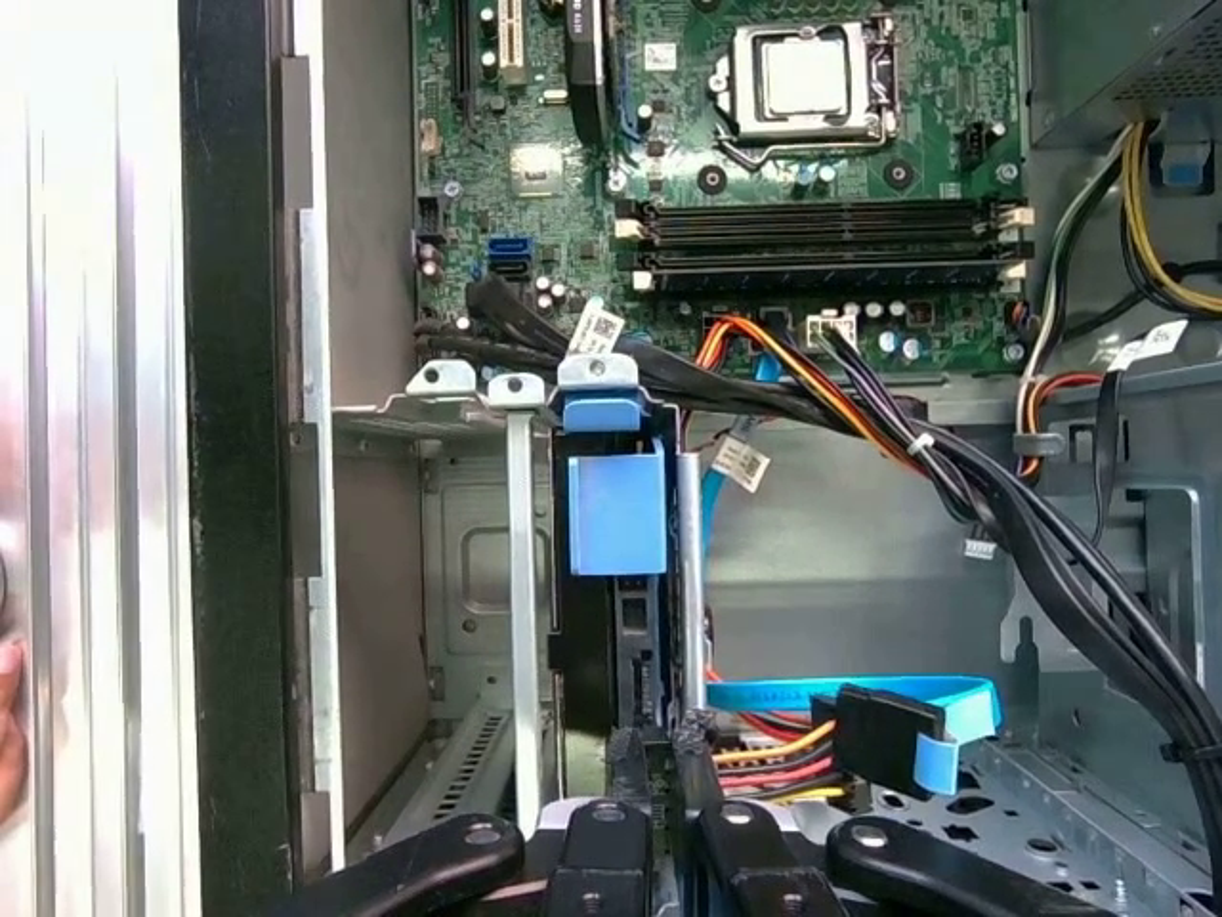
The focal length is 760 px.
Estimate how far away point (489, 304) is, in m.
0.258
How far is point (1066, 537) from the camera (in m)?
0.224
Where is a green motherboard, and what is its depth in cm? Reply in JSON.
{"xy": [503, 163], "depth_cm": 30.7}
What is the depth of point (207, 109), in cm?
15.0
